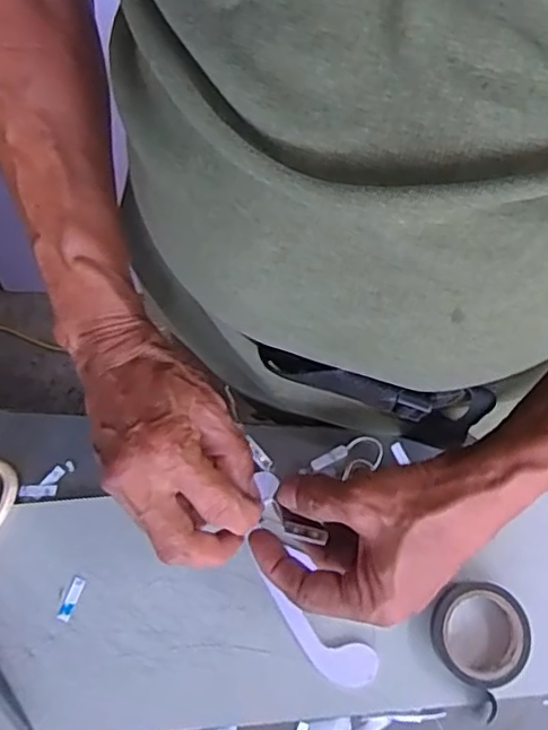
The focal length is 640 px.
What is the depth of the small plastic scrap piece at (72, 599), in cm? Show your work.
Opposite edges: (80, 576), (61, 621)
True span: about 3.1 cm
Span in the image = sqrt((80 - 61)^2 + (621 - 576)^2) = 49 px
Depth = focal length * true span / span in the image = 640 * 3.1 / 49 = 40.5 cm
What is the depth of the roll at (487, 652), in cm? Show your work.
Opposite edges: (484, 581), (485, 721)
True span: about 8.6 cm
Span in the image = sqrt((485 - 484)^2 + (721 - 581)^2) = 140 px
Depth = focal length * true span / span in the image = 640 * 8.6 / 140 = 39.3 cm
